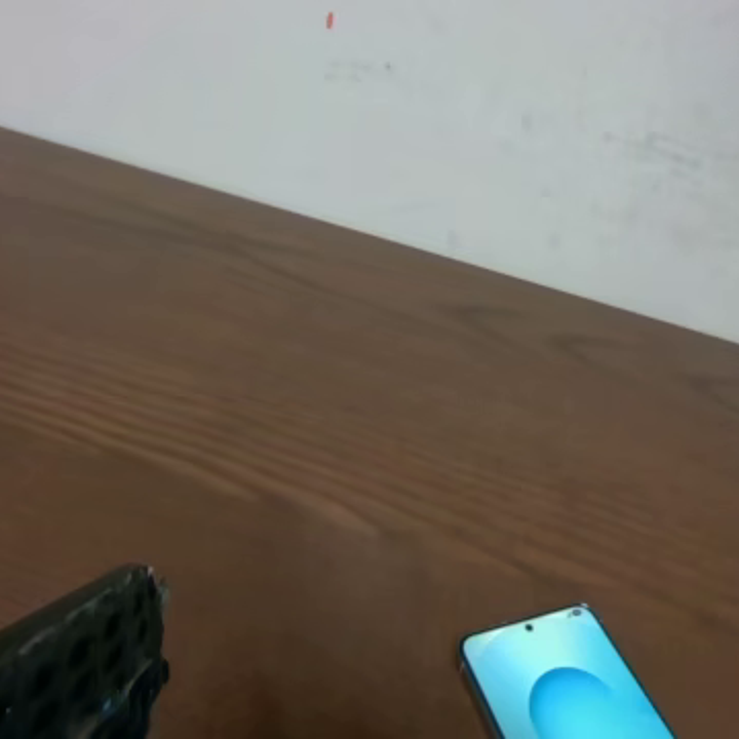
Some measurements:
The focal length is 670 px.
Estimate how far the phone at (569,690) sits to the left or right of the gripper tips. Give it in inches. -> right by 1.7 in
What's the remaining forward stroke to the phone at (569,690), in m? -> 0.111 m
